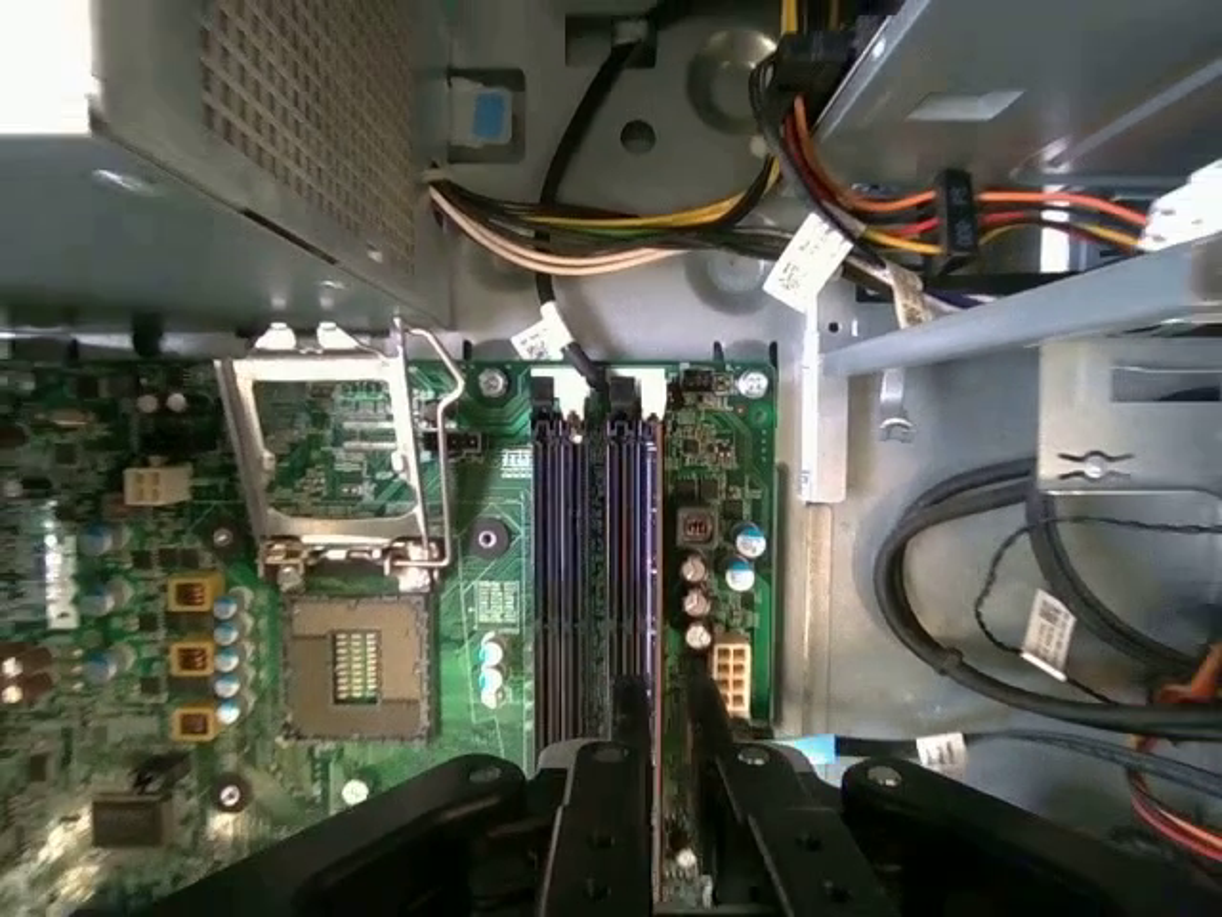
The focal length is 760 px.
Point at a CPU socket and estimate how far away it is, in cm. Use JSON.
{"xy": [354, 658], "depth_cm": 21.3}
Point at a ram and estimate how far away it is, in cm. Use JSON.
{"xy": [650, 568], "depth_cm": 20.2}
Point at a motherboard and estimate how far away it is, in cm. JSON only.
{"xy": [113, 631], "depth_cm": 21.3}
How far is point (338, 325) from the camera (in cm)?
18.2
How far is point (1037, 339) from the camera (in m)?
0.11
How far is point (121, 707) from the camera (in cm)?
21.4
